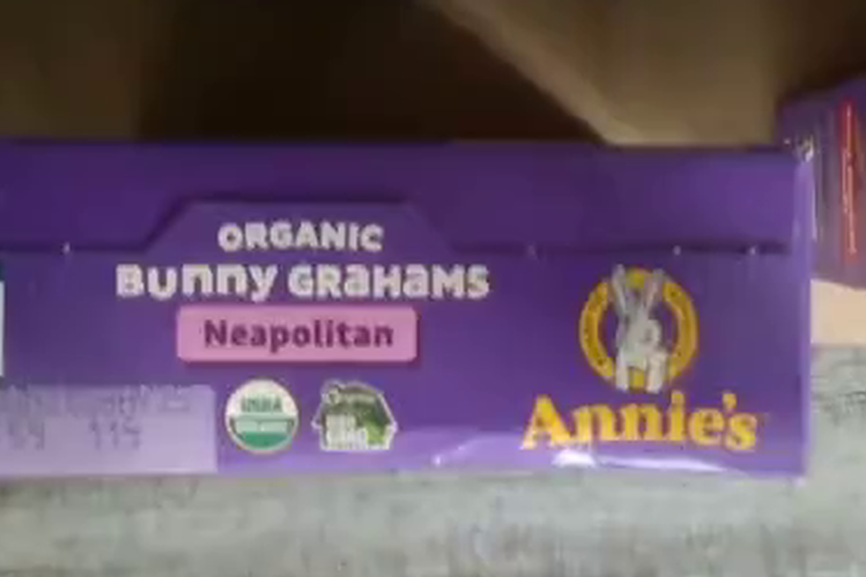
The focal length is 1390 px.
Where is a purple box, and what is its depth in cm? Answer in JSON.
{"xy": [21, 307], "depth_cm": 18.7}
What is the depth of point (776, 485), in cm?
45.0
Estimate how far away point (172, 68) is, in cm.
39.7
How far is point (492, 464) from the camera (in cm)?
18.5
